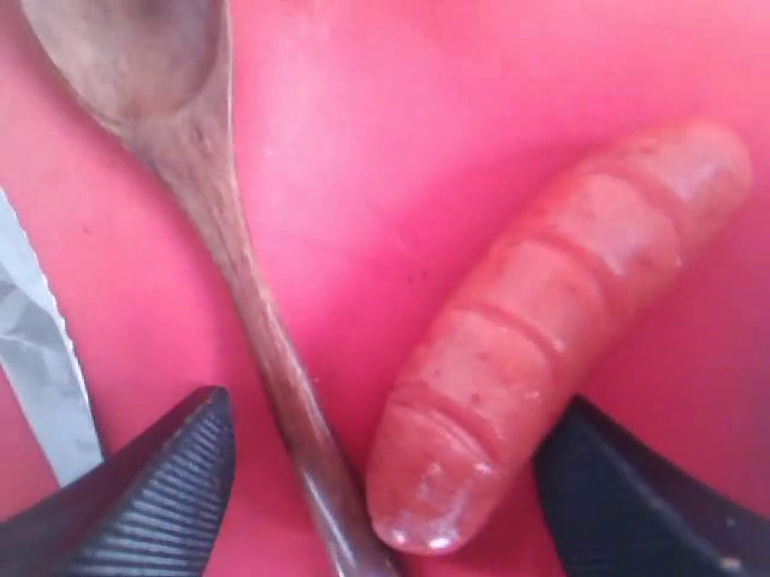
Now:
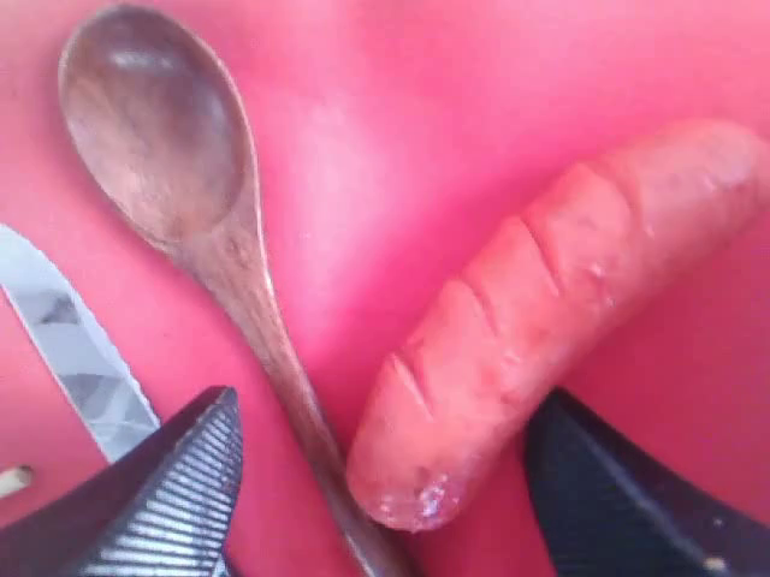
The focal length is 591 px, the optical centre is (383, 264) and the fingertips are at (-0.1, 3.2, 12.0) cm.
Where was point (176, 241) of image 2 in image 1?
[130, 123]
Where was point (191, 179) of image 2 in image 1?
[154, 57]
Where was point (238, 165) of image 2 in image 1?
[211, 45]
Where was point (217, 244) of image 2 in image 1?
[178, 131]
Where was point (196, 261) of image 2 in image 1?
[152, 148]
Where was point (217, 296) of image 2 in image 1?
[173, 188]
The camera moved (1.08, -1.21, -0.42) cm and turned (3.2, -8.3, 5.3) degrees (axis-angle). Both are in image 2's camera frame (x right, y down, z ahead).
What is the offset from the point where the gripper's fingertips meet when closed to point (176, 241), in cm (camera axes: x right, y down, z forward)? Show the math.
Match in image 1: (130, 123)
Lens distortion: small
With the camera's turn undone = (130, 123) rotated by (-3.2, 8.3, -5.3) degrees = (218, 182)
Parallax in y = 182 - 241 = -59 px
Pixels from centre = 182 - 264 = -82 px
Depth = (focal length * move down - pixels from centre * move ahead) / parallax = (591 * (-1.21) - (-82) * (-0.42)) / (-59) = (-715.11 - 34.44) / (-59) = -749.55 / (-59) = 12.7 cm
Right of the camera = (x - centre x) * depth / focal length = (176 - 383) * 12.7 / 591 = -4.4 cm
Down from the camera = (y - centre y) * depth / focal length = (241 - 264) * 12.7 / 591 = -0.5 cm
Offset = (right, down, depth) - fingertips = (-4.4, -0.5, 12.7) - (-0.1, 3.2, 12.0) = (-4.3, -3.7, 0.7) cm
Between the fingers? no
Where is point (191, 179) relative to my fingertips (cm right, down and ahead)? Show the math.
Match in image 1: (154, 57)
Lens distortion: small
With the camera's turn undone = (154, 57) rotated by (-3.2, 8.3, -5.3) degrees = (235, 118)
Parallax in y = 118 - 179 = -61 px
Pixels from centre = 118 - 264 = -146 px
Depth = (focal length * move down - pixels from centre * move ahead) / parallax = (591 * (-1.21) - (-146) * (-0.42)) / (-61) = (-715.11 - 61.32) / (-61) = -776.43 / (-61) = 12.7 cm
Right of the camera = (x - centre x) * depth / focal length = (191 - 383) * 12.7 / 591 = -4.1 cm
Down from the camera = (y - centre y) * depth / focal length = (179 - 264) * 12.7 / 591 = -1.8 cm
Offset = (right, down, depth) - fingertips = (-4.1, -1.8, 12.7) - (-0.1, 3.2, 12.0) = (-4.0, -5.0, 0.7) cm
Between the fingers? no
